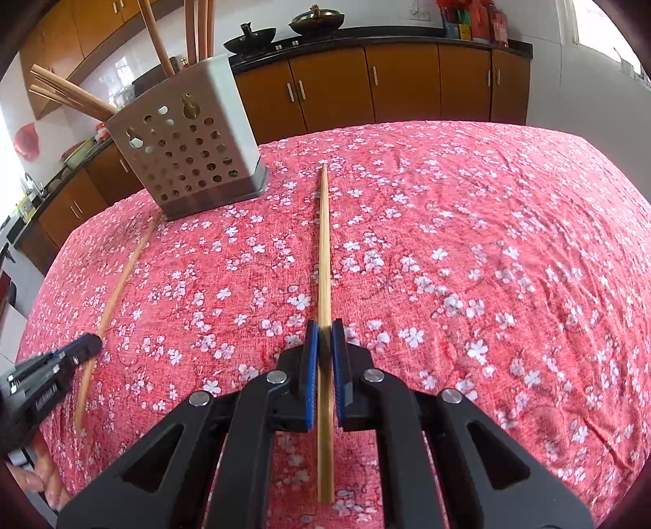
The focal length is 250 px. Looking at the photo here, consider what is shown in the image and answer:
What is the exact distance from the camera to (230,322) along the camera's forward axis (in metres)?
0.148

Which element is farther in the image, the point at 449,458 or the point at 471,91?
the point at 471,91

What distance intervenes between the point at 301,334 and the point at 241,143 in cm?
17.3

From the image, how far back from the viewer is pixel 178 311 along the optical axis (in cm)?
16.1

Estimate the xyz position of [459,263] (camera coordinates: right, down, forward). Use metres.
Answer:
(0.085, 0.000, 0.144)

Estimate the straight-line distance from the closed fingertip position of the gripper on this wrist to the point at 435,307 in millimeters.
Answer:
62

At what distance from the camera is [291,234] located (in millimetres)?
191

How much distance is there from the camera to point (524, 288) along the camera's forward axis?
0.397 ft

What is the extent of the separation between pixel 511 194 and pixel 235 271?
9.68 inches

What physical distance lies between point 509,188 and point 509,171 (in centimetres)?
4.0

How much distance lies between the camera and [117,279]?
207mm

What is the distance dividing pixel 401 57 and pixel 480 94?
568 mm

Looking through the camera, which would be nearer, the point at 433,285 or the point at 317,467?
the point at 317,467

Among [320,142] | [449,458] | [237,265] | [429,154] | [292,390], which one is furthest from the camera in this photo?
[320,142]

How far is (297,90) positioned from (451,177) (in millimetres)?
1194

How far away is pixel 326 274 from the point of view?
0.152m

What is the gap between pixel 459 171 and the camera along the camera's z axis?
211 mm

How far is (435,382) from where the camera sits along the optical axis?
104 millimetres

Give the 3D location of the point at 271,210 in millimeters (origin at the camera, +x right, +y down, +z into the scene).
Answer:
(-47, -47, 216)

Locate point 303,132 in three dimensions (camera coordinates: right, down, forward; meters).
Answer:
(-0.119, -0.724, 1.239)

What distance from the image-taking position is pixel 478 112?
114.2 centimetres

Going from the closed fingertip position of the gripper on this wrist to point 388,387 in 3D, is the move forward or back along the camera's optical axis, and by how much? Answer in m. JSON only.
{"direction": "back", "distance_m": 0.059}

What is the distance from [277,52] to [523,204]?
1338mm

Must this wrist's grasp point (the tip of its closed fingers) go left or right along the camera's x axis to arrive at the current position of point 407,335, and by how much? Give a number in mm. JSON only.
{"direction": "right", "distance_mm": 42}

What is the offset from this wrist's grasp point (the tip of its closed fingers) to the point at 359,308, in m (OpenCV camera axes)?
(0.018, -0.012, 0.010)

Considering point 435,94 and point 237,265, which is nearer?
point 237,265

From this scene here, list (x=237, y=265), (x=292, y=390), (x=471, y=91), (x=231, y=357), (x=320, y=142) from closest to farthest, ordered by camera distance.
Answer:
1. (x=292, y=390)
2. (x=231, y=357)
3. (x=237, y=265)
4. (x=320, y=142)
5. (x=471, y=91)
